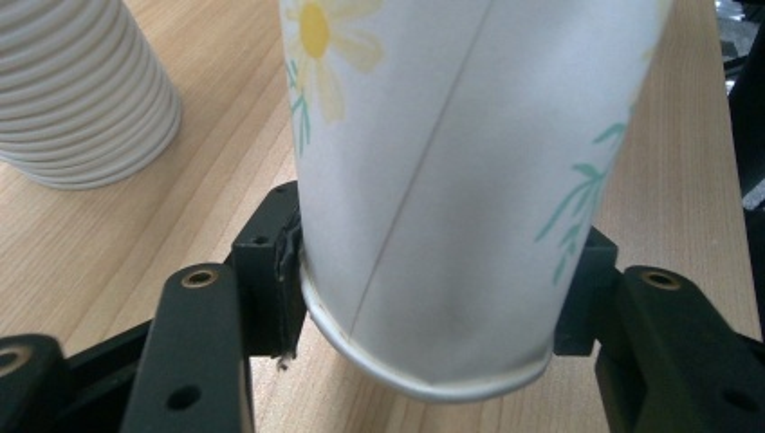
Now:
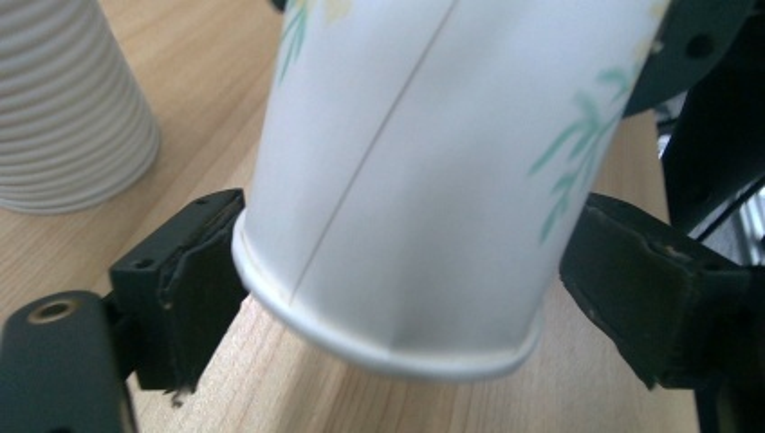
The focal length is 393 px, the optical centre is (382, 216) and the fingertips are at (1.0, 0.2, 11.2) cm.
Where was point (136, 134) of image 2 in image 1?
[157, 105]
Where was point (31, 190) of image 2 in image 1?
[62, 165]
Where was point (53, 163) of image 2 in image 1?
[78, 137]
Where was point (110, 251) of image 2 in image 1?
[140, 223]
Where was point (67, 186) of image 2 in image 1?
[95, 160]
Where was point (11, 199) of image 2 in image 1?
[44, 175]
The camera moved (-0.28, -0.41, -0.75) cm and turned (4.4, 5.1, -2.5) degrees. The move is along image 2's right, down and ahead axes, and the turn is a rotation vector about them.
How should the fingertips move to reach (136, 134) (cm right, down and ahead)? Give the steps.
Match in image 1: (157, 105)
Lens distortion: small
Without the rotation = (157, 105) rotated by (-4.4, -5.1, 2.5) degrees = (118, 121)
Parallax in x = 118 − 136 = -18 px
Pixels from centre = 118 − 382 = -264 px
Depth = (focal length × move right − pixels from centre × move ahead) / parallax = (393 × (-0.28) − (-264) × (-0.75)) / (-18) = (-110.04 − 198) / (-18) = -308.04 / (-18) = 17.1 cm
Right of the camera = (x − centre x) × depth / focal length = (136 − 382) × 17.1 / 393 = -10.7 cm
Down from the camera = (y − centre y) × depth / focal length = (134 − 216) × 17.1 / 393 = -3.6 cm
From the fingertips = (right, down, depth) − fingertips = (-10.7, -3.6, 17.1) − (1.0, 0.2, 11.2) = (-11.7, -3.8, 5.9) cm
Would the fingertips close on that exact spot? no
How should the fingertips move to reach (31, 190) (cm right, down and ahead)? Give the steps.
Match in image 1: (62, 165)
Lens distortion: small
Without the rotation = (62, 165) rotated by (-4.4, -5.1, 2.5) degrees = (5, 177)
Parallax in x = 5 − 31 = -26 px
Pixels from centre = 5 − 382 = -377 px
Depth = (focal length × move right − pixels from centre × move ahead) / parallax = (393 × (-0.28) − (-377) × (-0.75)) / (-26) = (-110.04 − 282.75) / (-26) = -392.79 / (-26) = 15.1 cm
Right of the camera = (x − centre x) × depth / focal length = (31 − 382) × 15.1 / 393 = -13.5 cm
Down from the camera = (y − centre y) × depth / focal length = (190 − 216) × 15.1 / 393 = -1.0 cm
From the fingertips = (right, down, depth) − fingertips = (-13.5, -1.0, 15.1) − (1.0, 0.2, 11.2) = (-14.5, -1.2, 3.9) cm
Would the fingertips close on that exact spot? no
